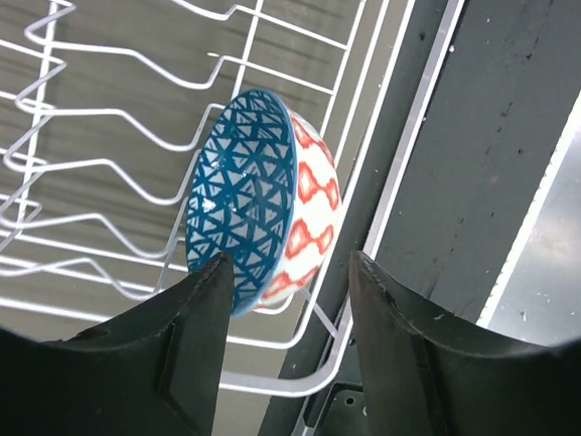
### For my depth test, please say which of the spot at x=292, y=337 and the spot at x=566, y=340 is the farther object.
the spot at x=566, y=340

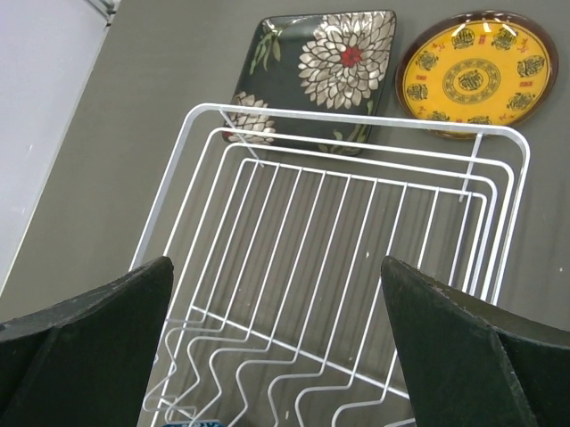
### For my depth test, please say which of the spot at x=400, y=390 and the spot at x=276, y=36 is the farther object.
the spot at x=276, y=36

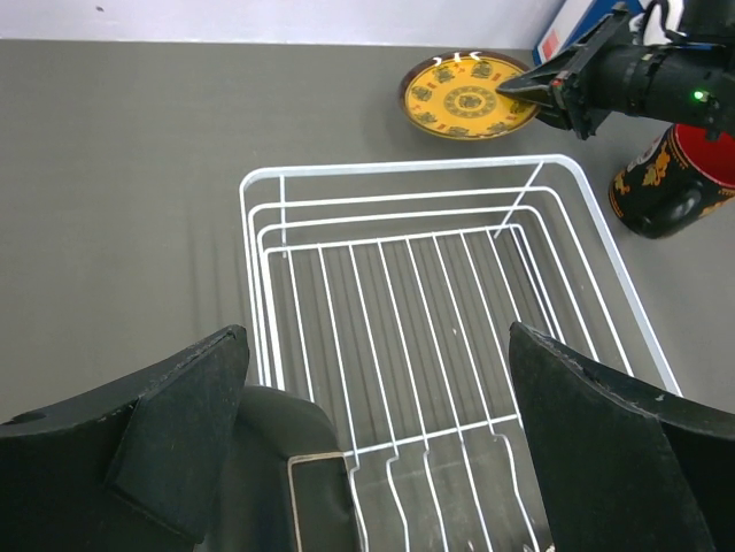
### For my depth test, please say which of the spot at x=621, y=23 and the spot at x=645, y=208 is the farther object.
the spot at x=645, y=208

